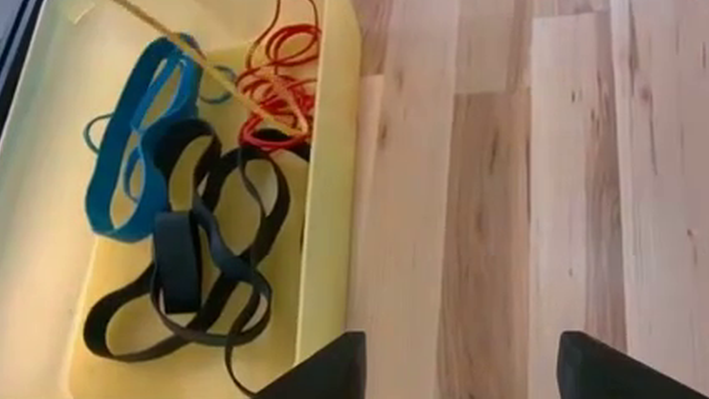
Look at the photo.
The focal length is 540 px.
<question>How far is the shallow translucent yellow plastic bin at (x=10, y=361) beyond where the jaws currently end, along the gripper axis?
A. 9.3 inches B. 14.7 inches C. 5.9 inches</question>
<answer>C</answer>
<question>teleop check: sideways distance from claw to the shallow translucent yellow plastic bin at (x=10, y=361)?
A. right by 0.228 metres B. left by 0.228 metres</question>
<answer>B</answer>
